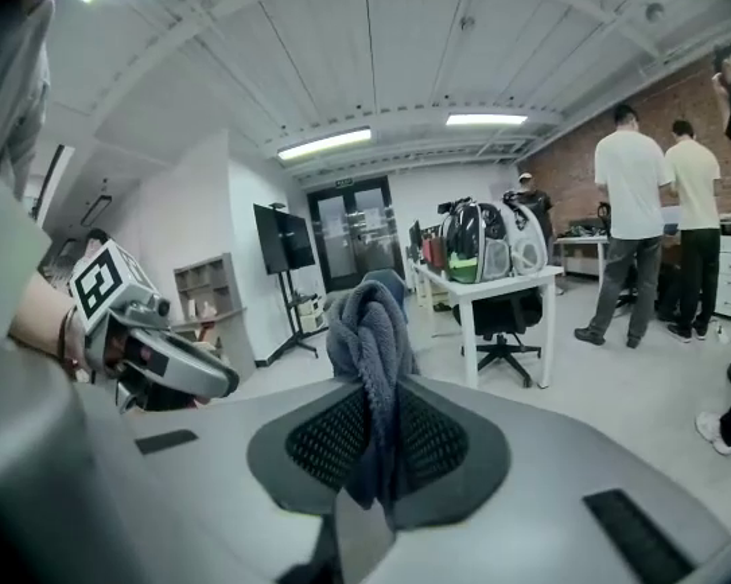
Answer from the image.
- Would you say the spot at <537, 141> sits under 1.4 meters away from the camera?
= no
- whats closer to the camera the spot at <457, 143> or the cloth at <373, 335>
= cloth at <373, 335>
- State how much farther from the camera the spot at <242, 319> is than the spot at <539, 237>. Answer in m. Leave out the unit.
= 1.30
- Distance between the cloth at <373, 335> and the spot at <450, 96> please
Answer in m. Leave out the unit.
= 3.34
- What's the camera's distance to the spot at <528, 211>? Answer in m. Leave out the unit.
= 0.78
